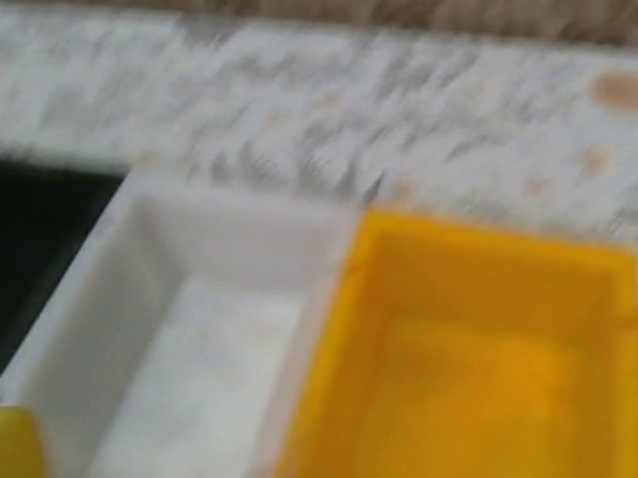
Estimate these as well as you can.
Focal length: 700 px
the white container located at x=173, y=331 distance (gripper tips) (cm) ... 30
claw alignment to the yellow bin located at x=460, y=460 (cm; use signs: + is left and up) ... (-4, -18)
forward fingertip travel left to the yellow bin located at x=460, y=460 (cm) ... 16
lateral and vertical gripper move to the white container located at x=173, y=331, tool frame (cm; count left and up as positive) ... (10, -17)
